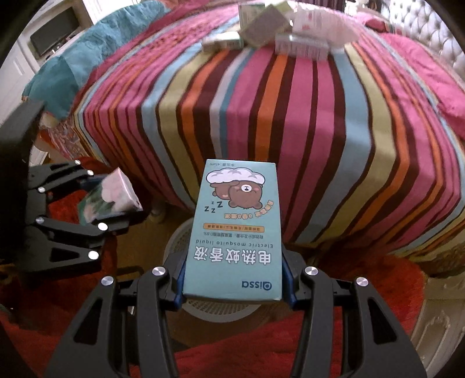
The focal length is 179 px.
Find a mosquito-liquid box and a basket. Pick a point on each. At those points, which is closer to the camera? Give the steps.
Mosquito-liquid box: pixel (237, 232), depth ≈ 8.8 cm
Basket: pixel (180, 241), depth ≈ 40.7 cm
Comparison: 8.8 < 40.7
Closer: mosquito-liquid box
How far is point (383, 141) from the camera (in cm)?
14.3
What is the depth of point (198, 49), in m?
0.25
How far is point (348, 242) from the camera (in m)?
0.30
